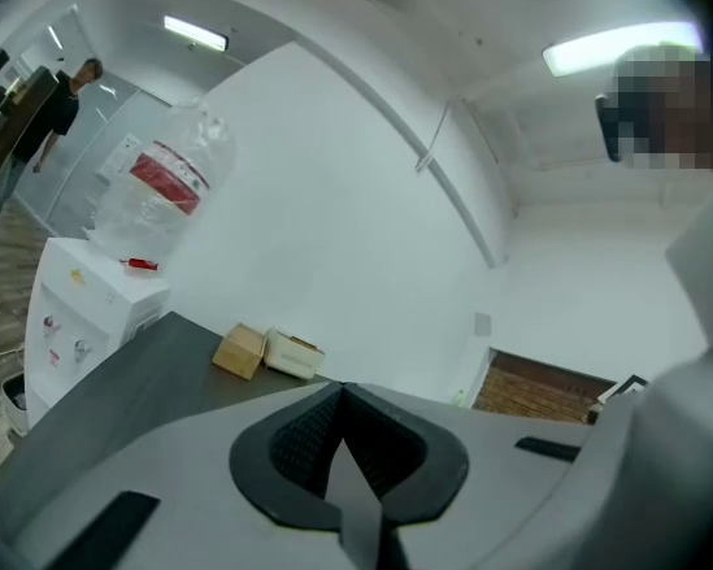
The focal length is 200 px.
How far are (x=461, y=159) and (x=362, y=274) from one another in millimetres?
1238

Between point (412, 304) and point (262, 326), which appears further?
point (412, 304)

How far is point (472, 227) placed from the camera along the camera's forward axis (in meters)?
1.415

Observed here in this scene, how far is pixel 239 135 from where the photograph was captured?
560mm

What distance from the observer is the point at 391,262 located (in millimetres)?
997

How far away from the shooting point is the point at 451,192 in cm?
123.0

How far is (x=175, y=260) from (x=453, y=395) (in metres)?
1.993

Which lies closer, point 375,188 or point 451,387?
point 375,188

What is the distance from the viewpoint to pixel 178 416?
0.660 feet

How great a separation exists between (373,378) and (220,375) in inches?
31.83

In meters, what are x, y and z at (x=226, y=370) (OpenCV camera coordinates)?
(-0.340, 0.228, 0.425)

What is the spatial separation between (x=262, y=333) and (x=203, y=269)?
320 mm

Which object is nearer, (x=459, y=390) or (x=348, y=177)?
(x=348, y=177)

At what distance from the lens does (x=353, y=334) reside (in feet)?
2.989

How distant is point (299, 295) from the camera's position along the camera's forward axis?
753 mm

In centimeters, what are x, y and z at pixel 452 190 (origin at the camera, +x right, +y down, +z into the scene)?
(66.3, -64.5, 121.2)

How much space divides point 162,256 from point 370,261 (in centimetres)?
80.2

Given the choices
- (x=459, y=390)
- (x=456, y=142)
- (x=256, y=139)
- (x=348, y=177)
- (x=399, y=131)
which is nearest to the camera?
(x=256, y=139)

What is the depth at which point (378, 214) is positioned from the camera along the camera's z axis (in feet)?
3.049

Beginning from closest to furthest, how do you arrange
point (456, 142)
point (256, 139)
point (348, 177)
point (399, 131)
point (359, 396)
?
point (359, 396) → point (256, 139) → point (348, 177) → point (399, 131) → point (456, 142)

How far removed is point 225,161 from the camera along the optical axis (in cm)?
42.7

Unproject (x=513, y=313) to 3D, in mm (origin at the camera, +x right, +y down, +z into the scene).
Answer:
(1409, 246, 1511)

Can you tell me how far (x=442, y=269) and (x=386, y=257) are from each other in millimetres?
495
